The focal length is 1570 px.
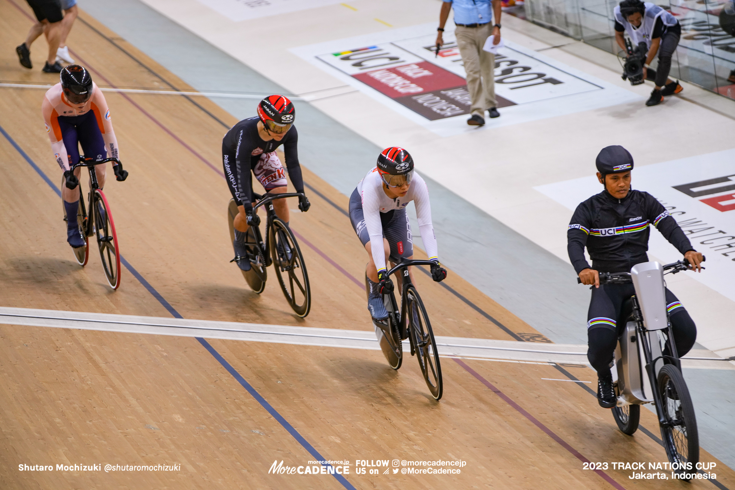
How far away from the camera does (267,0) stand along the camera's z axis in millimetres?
27016

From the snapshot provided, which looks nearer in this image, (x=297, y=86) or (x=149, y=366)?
(x=149, y=366)

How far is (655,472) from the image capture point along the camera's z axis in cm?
792

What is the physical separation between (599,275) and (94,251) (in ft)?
19.8

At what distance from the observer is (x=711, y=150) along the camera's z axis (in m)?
16.0

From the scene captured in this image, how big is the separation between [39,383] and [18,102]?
30.6 ft

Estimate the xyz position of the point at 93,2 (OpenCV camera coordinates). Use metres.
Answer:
(-4.53, -4.02, 26.00)

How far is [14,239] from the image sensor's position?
12437mm

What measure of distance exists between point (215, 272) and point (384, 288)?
3.98 metres

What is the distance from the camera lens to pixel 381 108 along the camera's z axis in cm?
1894

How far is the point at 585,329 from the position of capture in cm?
1110

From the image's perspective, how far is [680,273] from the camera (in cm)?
1223

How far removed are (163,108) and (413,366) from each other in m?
8.92

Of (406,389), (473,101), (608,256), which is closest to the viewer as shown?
(608,256)

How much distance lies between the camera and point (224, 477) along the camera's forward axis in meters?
7.64

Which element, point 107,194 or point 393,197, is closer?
point 393,197

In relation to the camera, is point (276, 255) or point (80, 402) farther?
point (276, 255)

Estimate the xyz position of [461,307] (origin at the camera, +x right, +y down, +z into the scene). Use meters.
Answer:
(0.69, 0.46, 11.49)

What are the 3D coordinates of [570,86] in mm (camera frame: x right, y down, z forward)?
(2541, -1986, 19641)

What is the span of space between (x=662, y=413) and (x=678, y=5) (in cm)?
1292

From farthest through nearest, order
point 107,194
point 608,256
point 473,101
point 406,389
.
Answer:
point 473,101
point 107,194
point 406,389
point 608,256

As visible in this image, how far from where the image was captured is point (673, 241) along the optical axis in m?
7.62

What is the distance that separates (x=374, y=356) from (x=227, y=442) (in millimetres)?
2194
